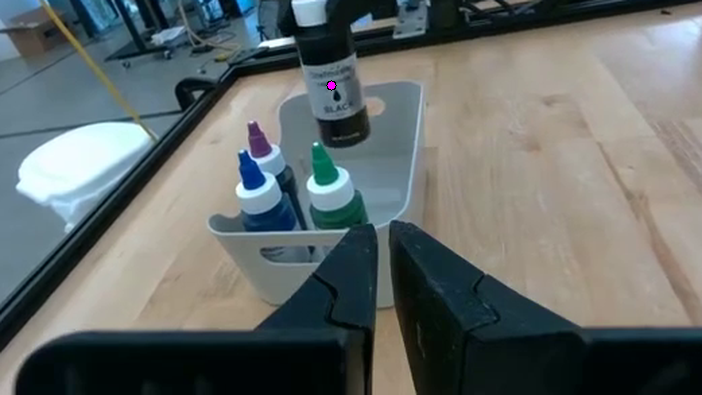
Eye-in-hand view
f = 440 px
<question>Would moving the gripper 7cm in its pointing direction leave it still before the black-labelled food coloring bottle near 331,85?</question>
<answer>Yes</answer>
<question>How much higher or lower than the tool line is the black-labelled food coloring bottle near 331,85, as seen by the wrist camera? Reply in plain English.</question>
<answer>Roughly 0.6cm up.</answer>
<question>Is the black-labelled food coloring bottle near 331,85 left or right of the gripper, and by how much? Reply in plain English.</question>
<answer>1.4cm left, more or less.</answer>
